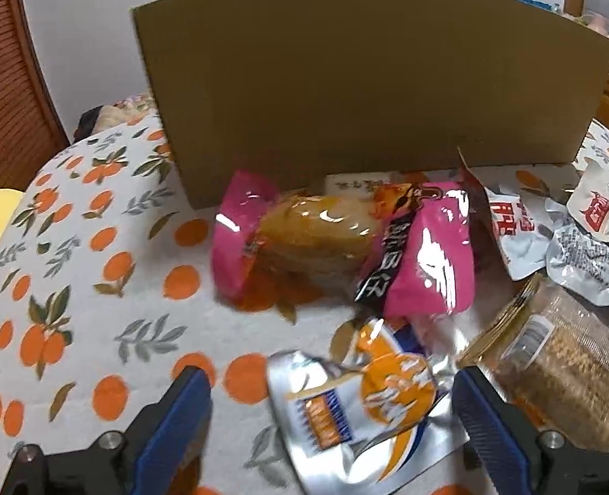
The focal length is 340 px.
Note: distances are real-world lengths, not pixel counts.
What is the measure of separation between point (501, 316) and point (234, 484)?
0.415 feet

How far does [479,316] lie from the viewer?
13.1 cm

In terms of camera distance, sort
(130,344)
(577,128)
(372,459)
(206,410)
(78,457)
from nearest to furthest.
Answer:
(78,457) → (372,459) → (206,410) → (130,344) → (577,128)

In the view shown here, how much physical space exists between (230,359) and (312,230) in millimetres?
61

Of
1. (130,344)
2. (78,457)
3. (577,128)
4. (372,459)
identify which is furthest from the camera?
(577,128)

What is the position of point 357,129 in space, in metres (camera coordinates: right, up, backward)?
(0.027, 0.064, -0.172)

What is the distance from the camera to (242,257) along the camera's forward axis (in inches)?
5.42

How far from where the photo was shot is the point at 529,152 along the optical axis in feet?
0.66

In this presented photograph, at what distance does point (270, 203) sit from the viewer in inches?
5.79

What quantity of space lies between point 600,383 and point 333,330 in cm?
11.4

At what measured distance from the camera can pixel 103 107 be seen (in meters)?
0.90

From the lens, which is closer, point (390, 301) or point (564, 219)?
point (390, 301)

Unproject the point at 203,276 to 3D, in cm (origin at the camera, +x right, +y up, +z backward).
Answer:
(-5.0, -1.4, -15.9)

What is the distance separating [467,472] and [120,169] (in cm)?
30.0

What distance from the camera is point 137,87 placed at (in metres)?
1.71

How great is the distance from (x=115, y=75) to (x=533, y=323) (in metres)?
2.22

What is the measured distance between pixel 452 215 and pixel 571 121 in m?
0.17

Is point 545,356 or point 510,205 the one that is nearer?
point 545,356

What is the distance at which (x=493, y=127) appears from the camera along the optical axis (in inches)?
7.15

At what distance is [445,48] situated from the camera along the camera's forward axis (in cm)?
13.8

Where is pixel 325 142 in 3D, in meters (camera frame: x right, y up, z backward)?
(0.011, 0.057, -0.176)

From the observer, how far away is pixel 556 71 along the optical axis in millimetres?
147
